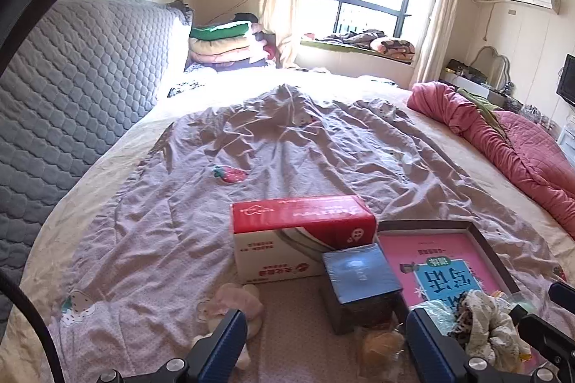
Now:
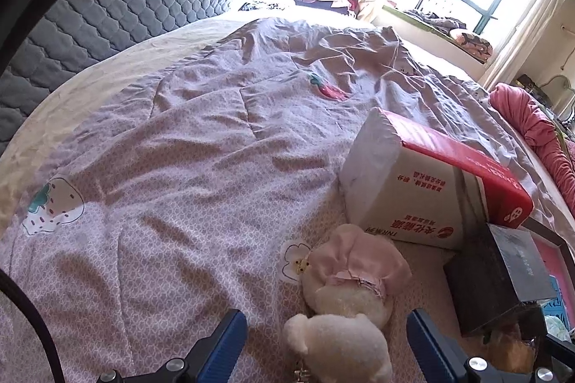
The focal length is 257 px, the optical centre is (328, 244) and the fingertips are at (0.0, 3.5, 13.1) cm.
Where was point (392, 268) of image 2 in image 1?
[244, 303]
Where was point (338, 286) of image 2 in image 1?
[216, 318]
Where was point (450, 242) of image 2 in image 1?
[314, 271]
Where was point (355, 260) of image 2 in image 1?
[223, 303]
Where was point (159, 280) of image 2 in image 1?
[141, 333]
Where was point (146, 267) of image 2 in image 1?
[134, 328]
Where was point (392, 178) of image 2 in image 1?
[238, 252]
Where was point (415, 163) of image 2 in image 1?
[246, 239]
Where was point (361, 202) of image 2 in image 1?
[238, 266]
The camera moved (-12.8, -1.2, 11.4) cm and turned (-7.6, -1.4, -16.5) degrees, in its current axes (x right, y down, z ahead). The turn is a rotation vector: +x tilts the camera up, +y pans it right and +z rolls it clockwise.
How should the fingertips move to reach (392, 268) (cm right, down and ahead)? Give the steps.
Same point in image 1: (244, 303)
Lens distortion: small
Corrected for the turn = (244, 303) rotated by (7.6, 1.4, 16.5) degrees = (244, 244)
Shift in x = 244 - 392 = -148 px
Pixels from centre = 244 - 328 = -84 px
Depth = (focal length × move right - pixels from centre × move ahead) / shift = (257 × (-12.8) - (-84) × 11.4) / (-148) = (-3289.6 - (-957.6)) / (-148) = -2332 / (-148) = 15.8 cm
Right of the camera = (x - centre x) × depth / focal length = (392 - 328) × 15.8 / 257 = 3.9 cm
Down from the camera = (y - centre y) × depth / focal length = (268 - 244) × 15.8 / 257 = 1.5 cm
From the fingertips = (right, down, depth) - fingertips = (3.9, 1.5, 15.8) - (0.0, 3.5, 13.1) = (3.9, -2.0, 2.7) cm
Between the fingers? no
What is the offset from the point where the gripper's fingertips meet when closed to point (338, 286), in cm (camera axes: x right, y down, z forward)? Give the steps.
Same point in image 1: (216, 318)
Lens distortion: too large to triangulate
Depth by eye ≈ 13.1 cm
Right of the camera = (x - centre x) × depth / focal length = (338 - 328) × 13.1 / 257 = 0.5 cm
Down from the camera = (y - centre y) × depth / focal length = (286 - 244) × 13.1 / 257 = 2.1 cm
From the fingertips = (right, down, depth) - fingertips = (0.5, 2.1, 13.1) - (0.0, 3.5, 13.1) = (0.5, -1.4, 0.0) cm
Between the fingers? maybe
